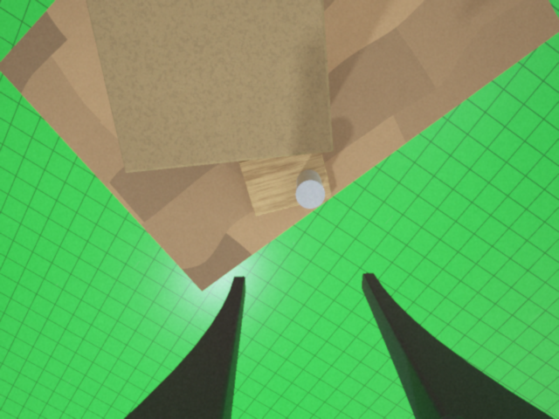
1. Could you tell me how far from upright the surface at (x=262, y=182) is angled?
90°
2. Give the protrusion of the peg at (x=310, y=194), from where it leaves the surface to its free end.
0.042m
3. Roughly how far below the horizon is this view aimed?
74°
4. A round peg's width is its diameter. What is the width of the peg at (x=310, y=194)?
0.018m
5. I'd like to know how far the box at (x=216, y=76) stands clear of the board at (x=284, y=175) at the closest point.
0.006m
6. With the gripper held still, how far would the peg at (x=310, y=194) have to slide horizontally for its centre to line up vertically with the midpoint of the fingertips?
0.011m
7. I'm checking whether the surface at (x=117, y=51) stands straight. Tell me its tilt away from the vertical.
90°
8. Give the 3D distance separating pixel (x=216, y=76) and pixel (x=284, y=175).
0.144m
